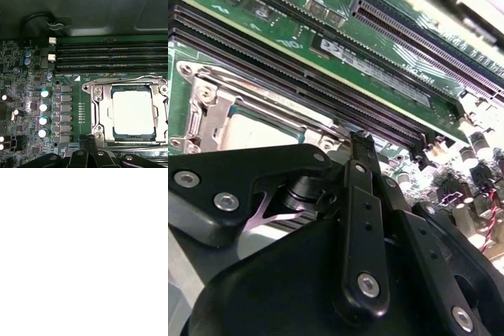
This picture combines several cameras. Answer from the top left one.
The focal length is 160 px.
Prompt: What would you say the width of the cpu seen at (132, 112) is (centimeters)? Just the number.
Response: 3.9

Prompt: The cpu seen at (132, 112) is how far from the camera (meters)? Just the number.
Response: 0.165

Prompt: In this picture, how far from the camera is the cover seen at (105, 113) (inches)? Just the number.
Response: 6.6

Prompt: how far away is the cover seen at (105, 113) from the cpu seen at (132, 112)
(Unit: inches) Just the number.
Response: 1.0

